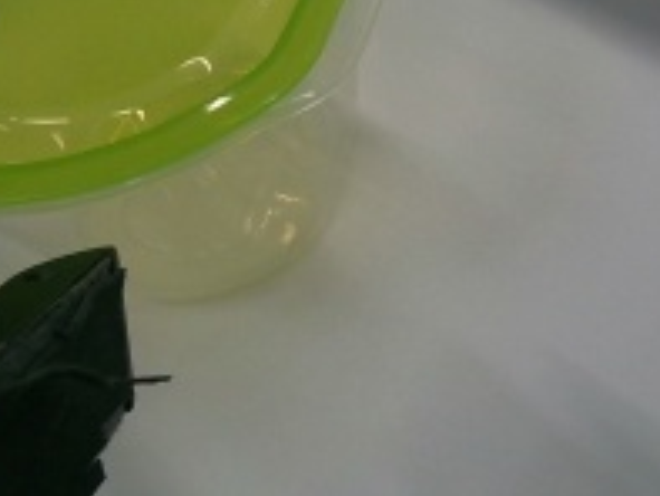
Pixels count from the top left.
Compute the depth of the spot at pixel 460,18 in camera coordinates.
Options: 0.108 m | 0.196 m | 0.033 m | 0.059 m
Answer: 0.196 m
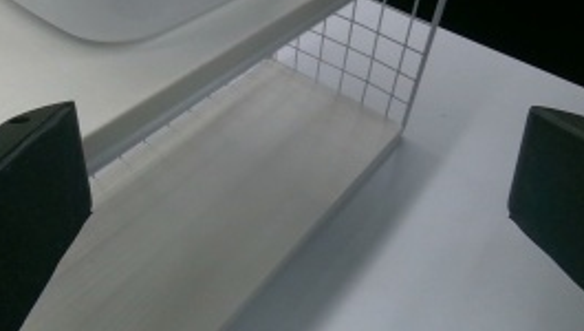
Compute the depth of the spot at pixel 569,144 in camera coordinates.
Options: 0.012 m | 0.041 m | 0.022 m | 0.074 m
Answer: 0.074 m
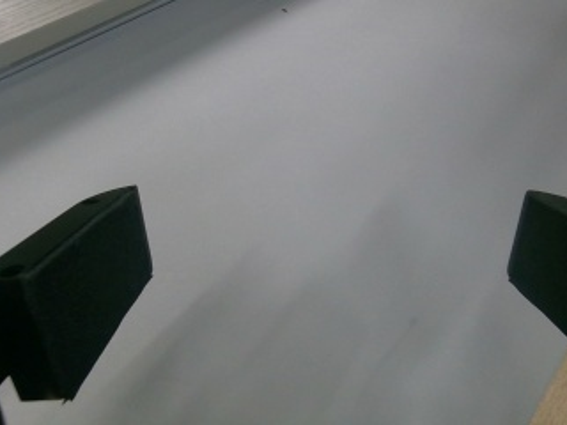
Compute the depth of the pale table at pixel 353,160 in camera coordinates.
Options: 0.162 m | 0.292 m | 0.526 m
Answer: 0.162 m
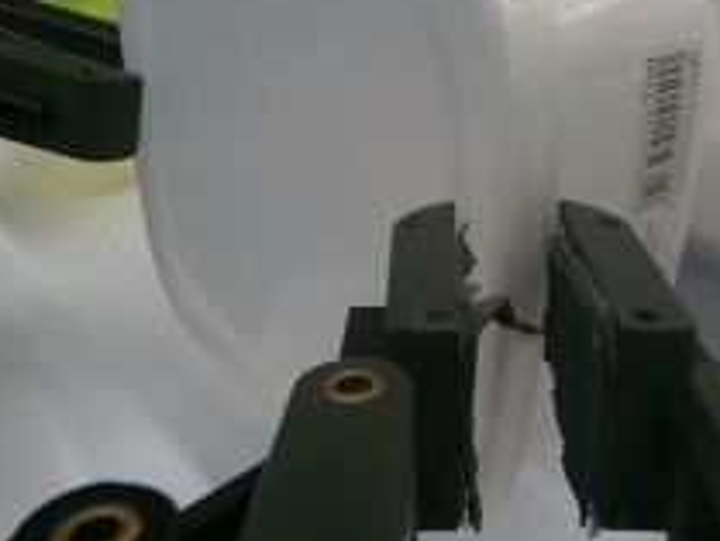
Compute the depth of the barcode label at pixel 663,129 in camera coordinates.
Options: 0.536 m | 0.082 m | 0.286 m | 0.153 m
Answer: 0.153 m
